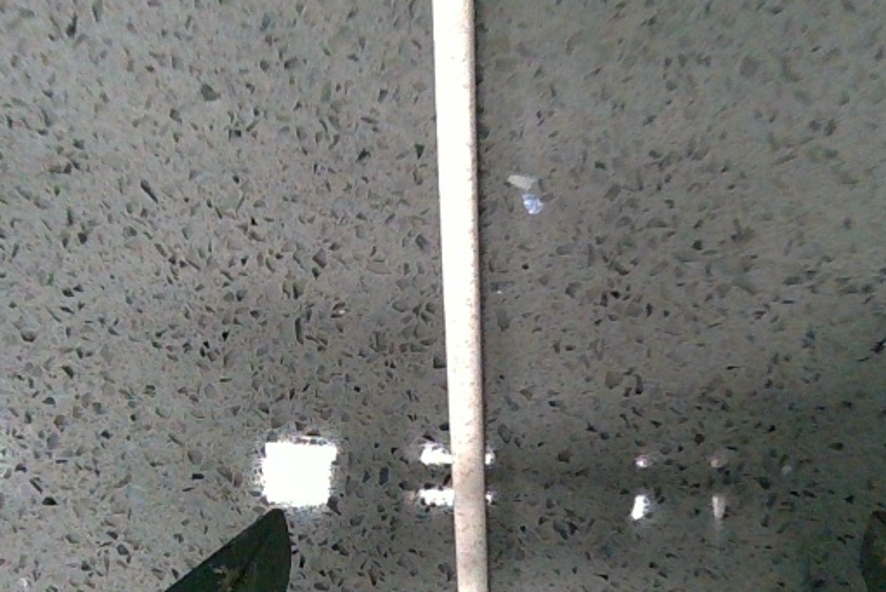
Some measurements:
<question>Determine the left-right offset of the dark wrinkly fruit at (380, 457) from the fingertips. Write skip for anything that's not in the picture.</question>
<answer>skip</answer>
<question>How deep is the stick at (462, 367) relative to the fingertips, in the gripper's pointing direction? Write skip for anything that's not in the picture.</question>
<answer>3.0 cm.</answer>
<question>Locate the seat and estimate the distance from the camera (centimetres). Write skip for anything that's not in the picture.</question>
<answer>skip</answer>
